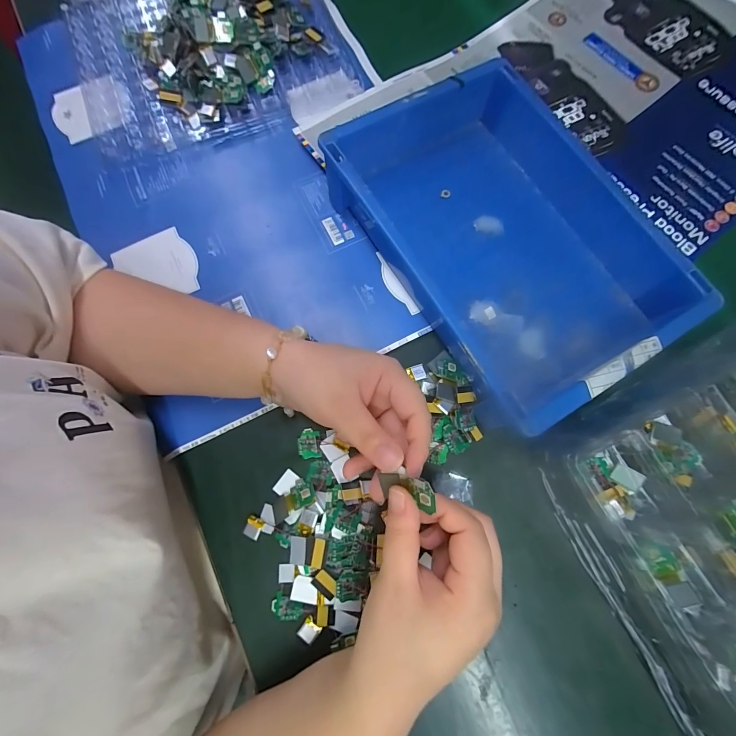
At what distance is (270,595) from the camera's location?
0.287 meters

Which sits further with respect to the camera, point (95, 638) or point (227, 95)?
point (227, 95)

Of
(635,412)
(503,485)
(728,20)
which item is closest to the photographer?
(635,412)

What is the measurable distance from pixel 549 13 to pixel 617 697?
2.435 ft

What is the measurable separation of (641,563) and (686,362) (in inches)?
6.50

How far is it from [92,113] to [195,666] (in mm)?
532

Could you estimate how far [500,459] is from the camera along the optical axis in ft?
0.995

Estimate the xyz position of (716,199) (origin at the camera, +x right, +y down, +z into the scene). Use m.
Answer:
(0.387, -0.187, 0.385)

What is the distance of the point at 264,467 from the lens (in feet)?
1.021

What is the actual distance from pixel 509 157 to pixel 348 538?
0.407m

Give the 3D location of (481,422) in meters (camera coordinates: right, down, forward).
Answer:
(0.100, 0.048, 0.309)

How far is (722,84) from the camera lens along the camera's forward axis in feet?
1.342

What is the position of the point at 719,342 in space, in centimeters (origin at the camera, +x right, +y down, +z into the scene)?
(29.4, -2.1, 29.1)

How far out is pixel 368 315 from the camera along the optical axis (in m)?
0.337

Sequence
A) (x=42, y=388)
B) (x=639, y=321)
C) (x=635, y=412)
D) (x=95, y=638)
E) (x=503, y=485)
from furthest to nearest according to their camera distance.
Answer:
(x=639, y=321), (x=503, y=485), (x=635, y=412), (x=42, y=388), (x=95, y=638)

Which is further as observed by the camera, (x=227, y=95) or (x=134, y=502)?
(x=227, y=95)

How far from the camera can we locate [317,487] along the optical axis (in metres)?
0.300

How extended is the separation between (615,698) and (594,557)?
10.9 cm

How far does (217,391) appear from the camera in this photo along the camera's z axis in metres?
0.286

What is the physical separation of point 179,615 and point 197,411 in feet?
0.507

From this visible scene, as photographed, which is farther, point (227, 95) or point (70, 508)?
point (227, 95)

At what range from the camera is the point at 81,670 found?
0.550 feet

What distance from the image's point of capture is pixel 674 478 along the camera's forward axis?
0.260m
